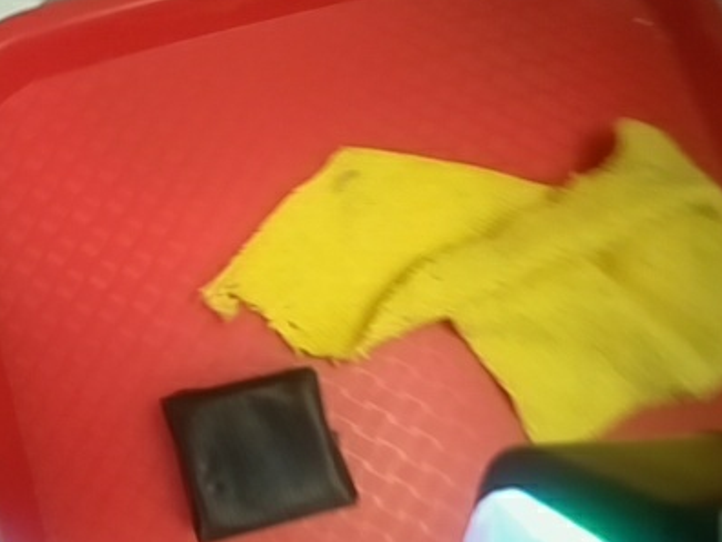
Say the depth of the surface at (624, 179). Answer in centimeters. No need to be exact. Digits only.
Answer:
20
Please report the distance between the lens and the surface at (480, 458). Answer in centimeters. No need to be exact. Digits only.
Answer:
20
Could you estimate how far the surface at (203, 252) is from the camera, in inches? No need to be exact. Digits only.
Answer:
8
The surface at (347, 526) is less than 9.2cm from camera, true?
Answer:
no
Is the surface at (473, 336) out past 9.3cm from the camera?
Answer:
yes
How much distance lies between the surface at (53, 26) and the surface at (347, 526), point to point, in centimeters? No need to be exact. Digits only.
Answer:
19
